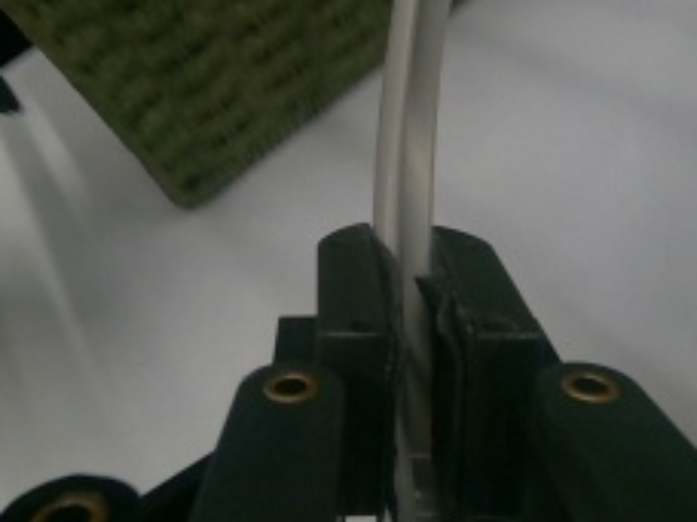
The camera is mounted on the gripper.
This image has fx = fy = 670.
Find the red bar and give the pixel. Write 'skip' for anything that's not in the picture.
skip
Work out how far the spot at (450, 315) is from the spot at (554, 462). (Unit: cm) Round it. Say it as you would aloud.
Two centimetres
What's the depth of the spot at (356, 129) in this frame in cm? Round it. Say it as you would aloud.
Twenty-five centimetres
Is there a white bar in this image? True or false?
True
